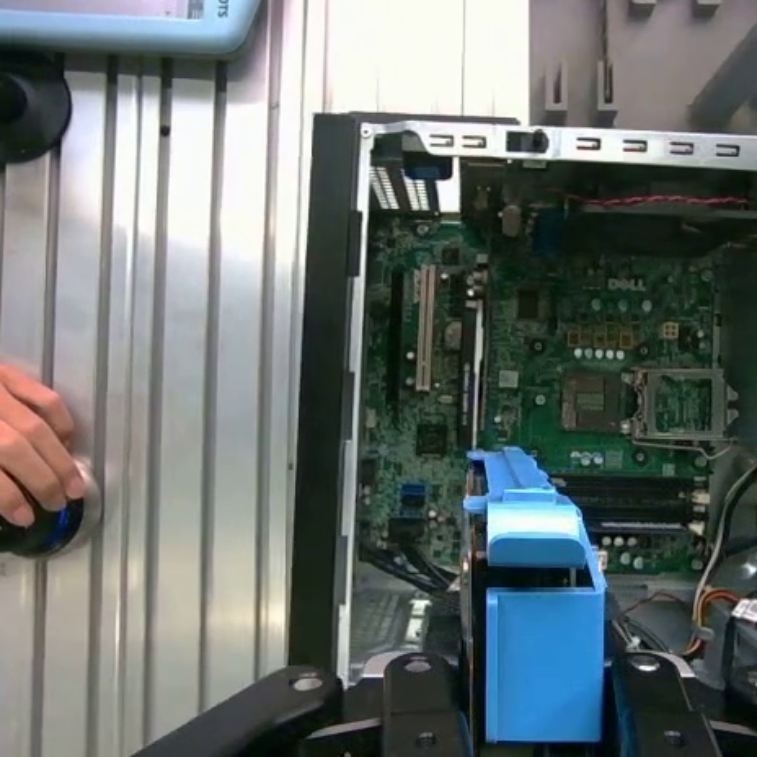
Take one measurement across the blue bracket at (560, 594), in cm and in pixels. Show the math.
Physical size: about 2.1 cm
Opposite edges: (486, 601), (605, 590)
Size in the image = sqrt((605 - 486)^2 + (601 - 590)^2) = 120 px
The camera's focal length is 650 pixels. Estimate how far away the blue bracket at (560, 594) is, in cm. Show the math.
Depth = focal length * physical size / size in the image = 650 * 2.1 / 120 = 11.4 cm
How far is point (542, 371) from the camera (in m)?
0.46
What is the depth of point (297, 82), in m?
0.48
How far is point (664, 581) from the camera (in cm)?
45.8
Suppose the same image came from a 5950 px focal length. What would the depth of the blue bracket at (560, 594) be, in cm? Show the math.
Depth = focal length * physical size / size in the image = 5950 * 2.1 / 120 = 104.1 cm
